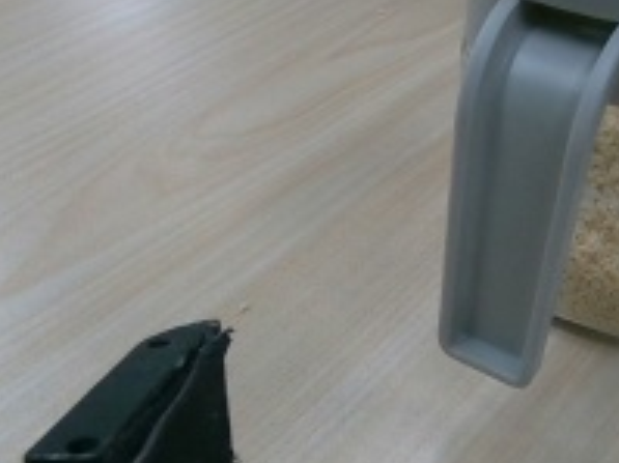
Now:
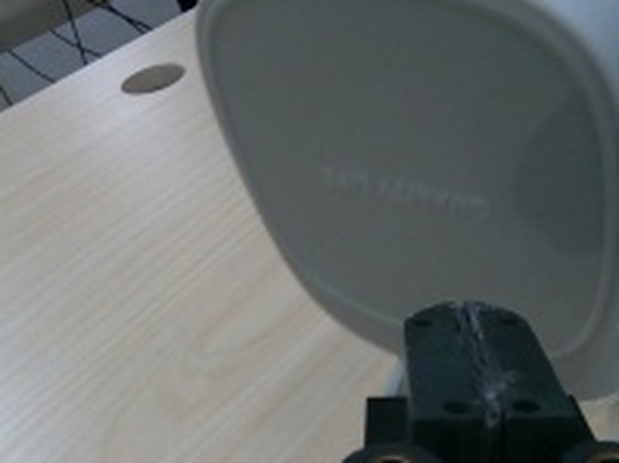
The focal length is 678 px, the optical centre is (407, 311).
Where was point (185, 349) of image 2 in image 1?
[175, 128]
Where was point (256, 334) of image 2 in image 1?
[263, 121]
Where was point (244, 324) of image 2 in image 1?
[249, 111]
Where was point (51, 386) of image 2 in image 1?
[8, 149]
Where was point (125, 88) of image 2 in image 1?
out of view
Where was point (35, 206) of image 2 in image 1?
out of view
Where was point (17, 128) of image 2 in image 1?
out of view
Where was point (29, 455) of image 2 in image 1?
out of view
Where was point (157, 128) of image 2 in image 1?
out of view
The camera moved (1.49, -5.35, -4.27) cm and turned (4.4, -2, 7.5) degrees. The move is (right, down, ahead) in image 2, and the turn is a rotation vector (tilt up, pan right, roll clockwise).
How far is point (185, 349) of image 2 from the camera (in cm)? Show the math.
Same point in image 1: (175, 128)
Lens distortion: small
Without the rotation = (175, 128) rotated by (-4.4, 2, -7.5) degrees = (187, 214)
Shift in y = 214 − 349 = -135 px
Pixels from centre = 214 − 311 = -97 px
Depth = (focal length × move down − pixels from centre × move ahead) ÷ shift = (678 × (-5.35) − (-97) × (-4.27)) ÷ (-135) = (-3627.3 − 414.19) ÷ (-135) = -4041.49 ÷ (-135) = 29.9 cm
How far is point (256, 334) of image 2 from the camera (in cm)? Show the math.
Same point in image 1: (263, 121)
Lens distortion: small
Without the rotation = (263, 121) rotated by (-4.4, 2, -7.5) degrees = (270, 195)
Shift in y = 195 − 334 = -139 px
Pixels from centre = 195 − 311 = -116 px
Depth = (focal length × move down − pixels from centre × move ahead) ÷ shift = (678 × (-5.35) − (-116) × (-4.27)) ÷ (-139) = (-3627.3 − 495.32) ÷ (-139) = -4122.62 ÷ (-139) = 29.7 cm
